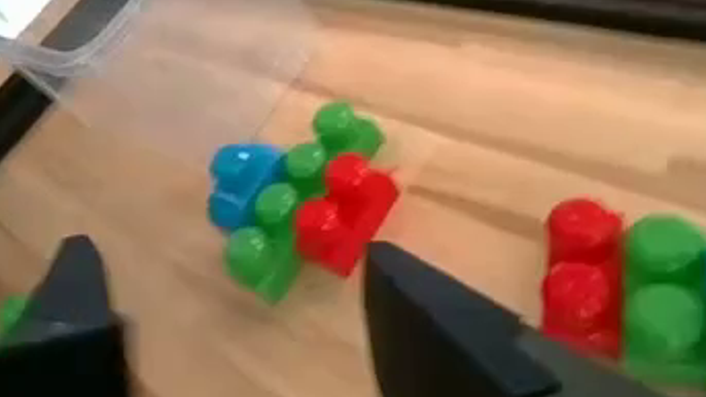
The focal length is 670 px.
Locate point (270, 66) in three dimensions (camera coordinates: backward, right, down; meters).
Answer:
(-0.472, -0.060, -0.095)

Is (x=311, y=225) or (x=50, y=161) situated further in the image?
(x=50, y=161)

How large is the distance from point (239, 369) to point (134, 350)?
0.081 m

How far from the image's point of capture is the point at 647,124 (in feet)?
1.201

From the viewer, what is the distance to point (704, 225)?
32.7cm

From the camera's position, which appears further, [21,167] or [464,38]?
[21,167]

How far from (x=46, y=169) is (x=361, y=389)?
373 millimetres

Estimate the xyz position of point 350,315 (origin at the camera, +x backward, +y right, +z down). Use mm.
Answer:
(-368, -3, 63)

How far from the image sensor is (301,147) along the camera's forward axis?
400mm

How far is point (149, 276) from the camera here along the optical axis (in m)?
0.442

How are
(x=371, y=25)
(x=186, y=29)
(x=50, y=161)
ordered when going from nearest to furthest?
(x=186, y=29) → (x=371, y=25) → (x=50, y=161)

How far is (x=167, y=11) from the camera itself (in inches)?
15.03

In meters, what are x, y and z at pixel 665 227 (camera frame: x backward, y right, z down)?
(-0.293, 0.125, 0.011)

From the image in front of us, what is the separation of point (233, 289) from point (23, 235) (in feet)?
0.756

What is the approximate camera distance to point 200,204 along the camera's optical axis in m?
0.460

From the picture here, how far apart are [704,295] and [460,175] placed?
14.2cm

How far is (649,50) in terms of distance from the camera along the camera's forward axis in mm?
390

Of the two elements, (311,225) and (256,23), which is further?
(256,23)

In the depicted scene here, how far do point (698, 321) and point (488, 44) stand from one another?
0.739 ft

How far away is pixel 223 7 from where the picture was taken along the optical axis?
16.44 inches

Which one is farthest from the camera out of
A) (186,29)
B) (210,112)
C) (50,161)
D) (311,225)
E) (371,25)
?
(50,161)

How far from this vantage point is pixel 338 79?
1.566 feet

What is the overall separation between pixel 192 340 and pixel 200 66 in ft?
0.565
